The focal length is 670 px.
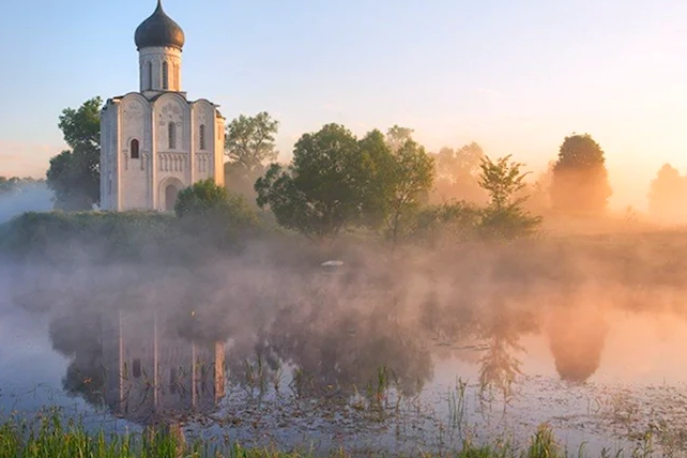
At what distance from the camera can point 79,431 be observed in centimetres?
737

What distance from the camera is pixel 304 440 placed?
8.70 m

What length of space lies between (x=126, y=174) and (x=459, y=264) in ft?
68.8

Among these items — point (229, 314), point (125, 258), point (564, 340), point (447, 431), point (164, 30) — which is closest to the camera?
point (447, 431)

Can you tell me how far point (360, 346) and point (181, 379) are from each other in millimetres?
4938

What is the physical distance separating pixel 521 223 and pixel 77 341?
76.8 feet

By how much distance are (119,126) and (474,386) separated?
111 ft

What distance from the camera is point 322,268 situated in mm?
32743

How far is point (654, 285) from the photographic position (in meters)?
27.9

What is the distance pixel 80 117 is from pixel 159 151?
9.00m

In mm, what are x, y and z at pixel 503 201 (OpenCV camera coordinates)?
(8099, -1344, 35536)

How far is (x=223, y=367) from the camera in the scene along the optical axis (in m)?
13.5

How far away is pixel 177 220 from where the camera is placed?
35.0 m

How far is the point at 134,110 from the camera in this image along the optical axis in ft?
134

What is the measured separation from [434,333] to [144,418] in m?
9.63

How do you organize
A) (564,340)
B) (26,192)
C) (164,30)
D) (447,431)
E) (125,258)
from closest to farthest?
(447,431)
(564,340)
(125,258)
(164,30)
(26,192)

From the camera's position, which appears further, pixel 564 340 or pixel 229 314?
pixel 229 314

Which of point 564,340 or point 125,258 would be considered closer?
point 564,340

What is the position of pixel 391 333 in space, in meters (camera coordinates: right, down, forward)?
(1.22, 2.72, 17.55)

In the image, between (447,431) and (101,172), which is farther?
(101,172)

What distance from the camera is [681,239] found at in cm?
3370

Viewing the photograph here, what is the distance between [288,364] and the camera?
45.7 feet

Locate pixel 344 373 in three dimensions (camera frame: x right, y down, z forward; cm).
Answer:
(1, 283, 1305)
